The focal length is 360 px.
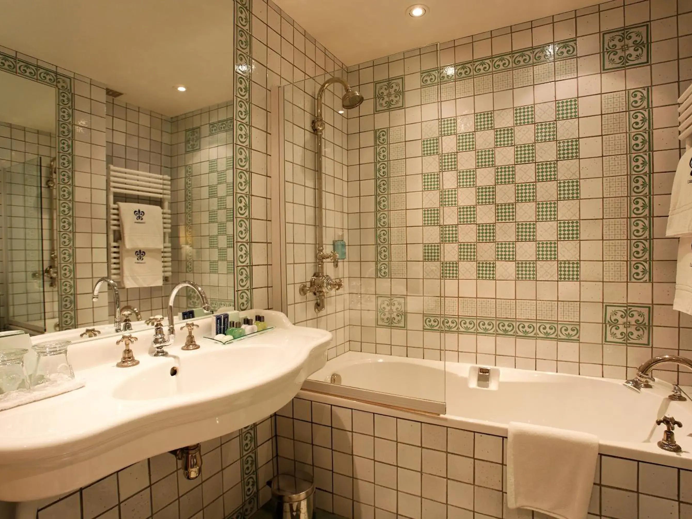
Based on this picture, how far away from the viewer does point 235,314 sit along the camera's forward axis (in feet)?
5.38

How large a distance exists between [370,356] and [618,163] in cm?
170

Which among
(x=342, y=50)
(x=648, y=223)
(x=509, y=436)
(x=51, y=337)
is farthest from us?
(x=342, y=50)

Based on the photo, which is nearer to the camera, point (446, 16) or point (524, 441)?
point (524, 441)

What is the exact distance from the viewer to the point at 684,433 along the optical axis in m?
1.32

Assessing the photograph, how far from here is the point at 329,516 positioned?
1.68m

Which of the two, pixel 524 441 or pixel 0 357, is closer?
pixel 0 357

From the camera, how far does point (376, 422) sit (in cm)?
157

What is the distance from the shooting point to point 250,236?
1.80 m

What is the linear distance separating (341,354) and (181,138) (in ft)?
4.45

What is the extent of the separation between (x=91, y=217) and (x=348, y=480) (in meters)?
1.48

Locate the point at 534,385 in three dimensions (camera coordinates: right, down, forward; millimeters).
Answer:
(1043, 696, 1980)

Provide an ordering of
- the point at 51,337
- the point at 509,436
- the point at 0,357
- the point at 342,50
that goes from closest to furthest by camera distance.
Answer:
the point at 0,357, the point at 51,337, the point at 509,436, the point at 342,50

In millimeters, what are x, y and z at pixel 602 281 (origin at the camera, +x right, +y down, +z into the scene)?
(1403, 123, 1949)

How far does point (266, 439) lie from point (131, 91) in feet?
5.34

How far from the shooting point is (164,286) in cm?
144

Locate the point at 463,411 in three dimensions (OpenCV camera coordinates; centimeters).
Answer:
(66, 86, 203)

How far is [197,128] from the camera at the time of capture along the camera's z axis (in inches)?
61.0

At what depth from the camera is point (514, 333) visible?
213 cm

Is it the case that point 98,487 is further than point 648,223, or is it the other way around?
point 648,223

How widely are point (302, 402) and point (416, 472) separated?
602 millimetres

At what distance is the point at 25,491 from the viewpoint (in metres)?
0.69

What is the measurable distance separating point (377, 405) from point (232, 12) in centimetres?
190
